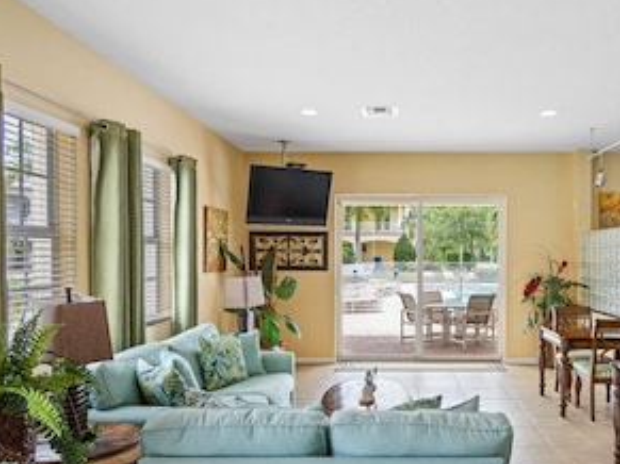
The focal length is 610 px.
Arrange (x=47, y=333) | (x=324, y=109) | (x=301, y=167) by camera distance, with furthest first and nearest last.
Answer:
1. (x=301, y=167)
2. (x=324, y=109)
3. (x=47, y=333)

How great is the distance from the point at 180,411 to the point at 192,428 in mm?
101

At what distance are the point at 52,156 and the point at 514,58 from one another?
3.03 metres

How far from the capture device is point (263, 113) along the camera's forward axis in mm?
5874

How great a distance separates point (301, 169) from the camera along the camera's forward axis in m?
7.14

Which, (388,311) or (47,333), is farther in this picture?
(388,311)

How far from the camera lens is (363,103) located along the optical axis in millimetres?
5299

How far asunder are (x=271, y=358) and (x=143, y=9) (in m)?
3.00

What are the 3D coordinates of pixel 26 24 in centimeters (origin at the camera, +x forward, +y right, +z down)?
(371, -151, -113)

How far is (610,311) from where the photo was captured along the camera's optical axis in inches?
250

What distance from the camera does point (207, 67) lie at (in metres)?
4.55

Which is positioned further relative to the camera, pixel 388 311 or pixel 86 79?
pixel 388 311

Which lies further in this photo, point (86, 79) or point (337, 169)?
point (337, 169)

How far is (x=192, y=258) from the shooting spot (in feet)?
19.6

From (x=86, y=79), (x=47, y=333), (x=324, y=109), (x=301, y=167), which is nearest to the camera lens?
(x=47, y=333)

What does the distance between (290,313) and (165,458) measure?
226 inches

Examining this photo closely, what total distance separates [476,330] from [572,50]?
4.60 m

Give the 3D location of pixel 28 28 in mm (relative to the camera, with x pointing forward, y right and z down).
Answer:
(3728, -1505, -1108)

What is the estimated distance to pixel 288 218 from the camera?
7196 millimetres

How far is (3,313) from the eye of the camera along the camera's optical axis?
10.6 feet

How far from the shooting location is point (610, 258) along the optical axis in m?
6.34

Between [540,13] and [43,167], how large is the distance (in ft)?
10.1

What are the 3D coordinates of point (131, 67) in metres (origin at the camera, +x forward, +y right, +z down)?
(4.70, -1.23, -1.17)
